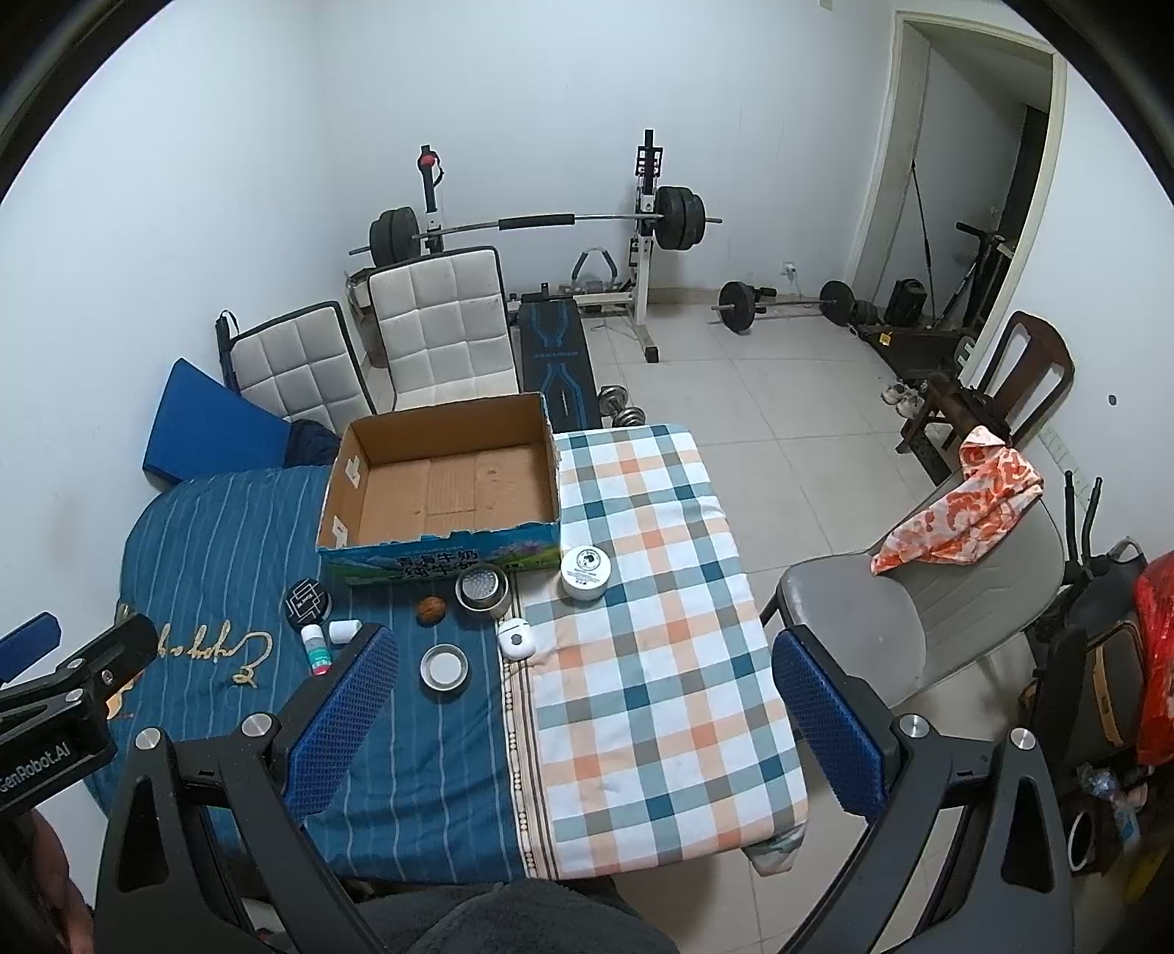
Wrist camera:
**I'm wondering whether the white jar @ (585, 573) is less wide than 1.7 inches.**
no

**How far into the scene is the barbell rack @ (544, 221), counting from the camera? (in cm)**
The barbell rack @ (544, 221) has a depth from the camera of 169.7 centimetres.

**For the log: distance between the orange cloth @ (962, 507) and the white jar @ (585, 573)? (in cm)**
distance from the orange cloth @ (962, 507) to the white jar @ (585, 573) is roughly 81.0 centimetres

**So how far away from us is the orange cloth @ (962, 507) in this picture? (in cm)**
The range from the camera to the orange cloth @ (962, 507) is 70.7 centimetres.

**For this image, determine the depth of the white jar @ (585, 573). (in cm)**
The white jar @ (585, 573) sits 58.8 centimetres from the camera.

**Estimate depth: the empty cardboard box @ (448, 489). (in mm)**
Relative to the camera, the empty cardboard box @ (448, 489) sits at a depth of 710 millimetres.

